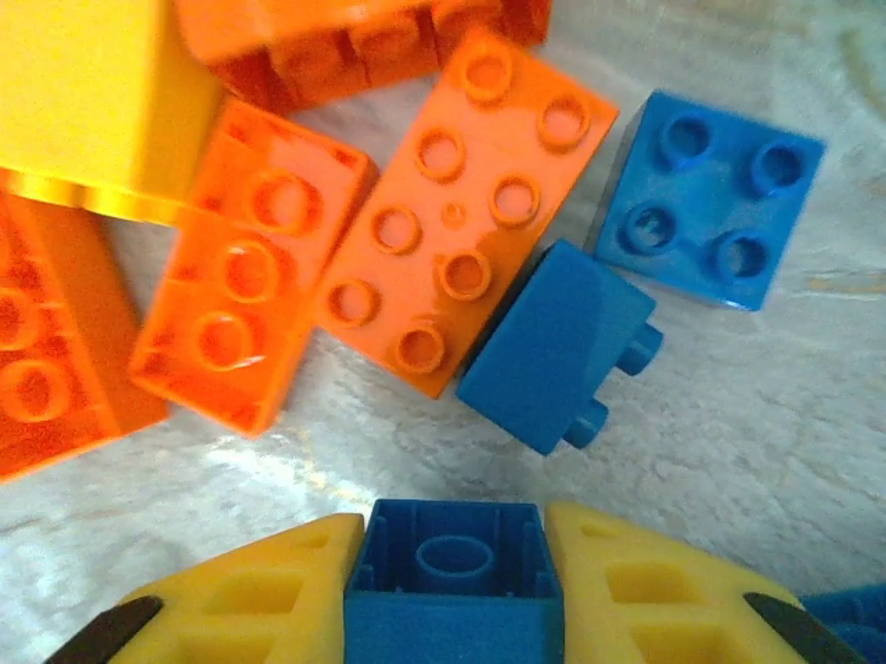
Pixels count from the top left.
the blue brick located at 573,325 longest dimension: 1.2 inches
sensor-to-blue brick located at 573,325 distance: 3.5 inches
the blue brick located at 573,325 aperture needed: 0.7 inches
